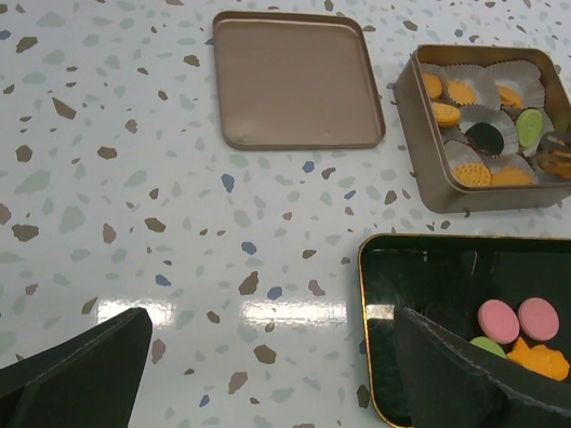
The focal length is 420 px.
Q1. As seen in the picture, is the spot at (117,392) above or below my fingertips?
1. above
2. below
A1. 2

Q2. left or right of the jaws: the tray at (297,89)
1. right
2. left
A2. 1

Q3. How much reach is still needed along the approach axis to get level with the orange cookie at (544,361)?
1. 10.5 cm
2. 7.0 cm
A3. 1

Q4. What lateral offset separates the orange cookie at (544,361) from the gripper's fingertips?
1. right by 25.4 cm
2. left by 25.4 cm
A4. 1

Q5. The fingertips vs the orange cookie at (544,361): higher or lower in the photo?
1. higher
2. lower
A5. 1

